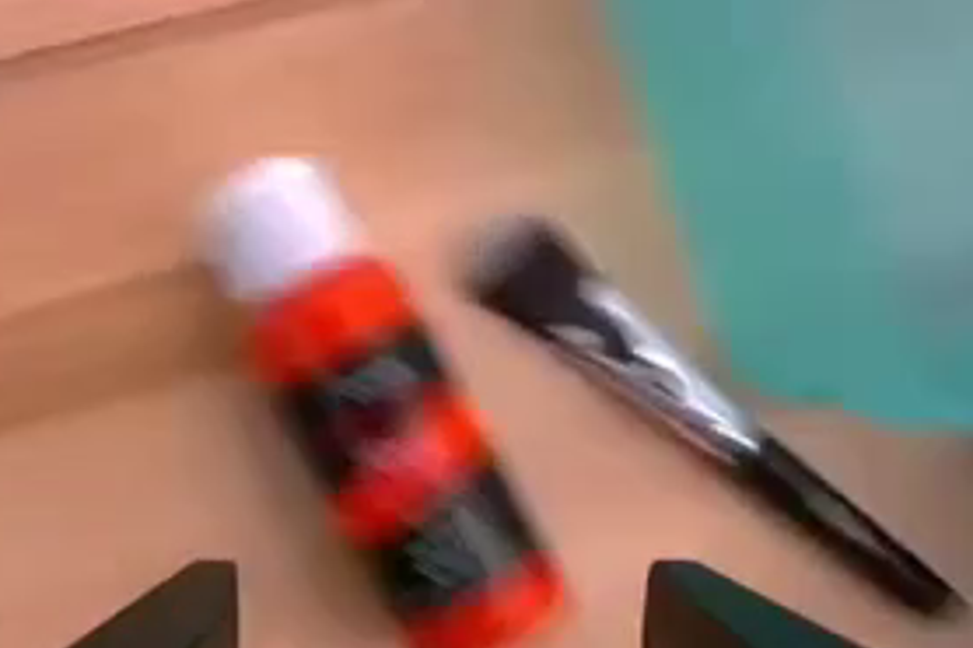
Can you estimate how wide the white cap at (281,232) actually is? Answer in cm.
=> about 2.8 centimeters
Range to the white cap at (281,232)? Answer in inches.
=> about 8.4 inches
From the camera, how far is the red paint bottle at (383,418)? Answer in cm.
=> about 20.7 centimeters
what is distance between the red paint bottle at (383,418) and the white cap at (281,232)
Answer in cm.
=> about 4.0 centimeters
